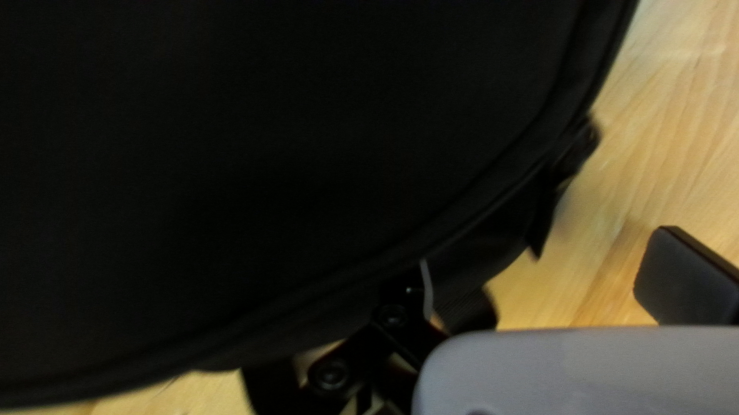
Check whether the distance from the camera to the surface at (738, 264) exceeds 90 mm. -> Yes.
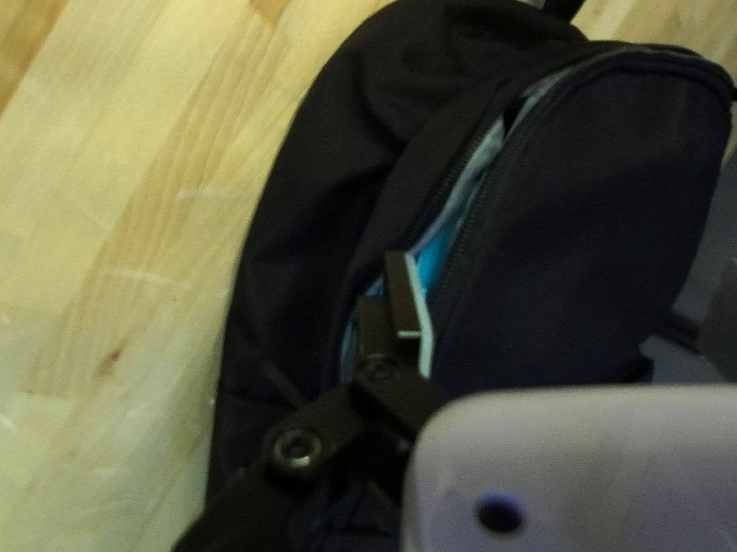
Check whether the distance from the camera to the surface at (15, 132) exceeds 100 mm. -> Yes.
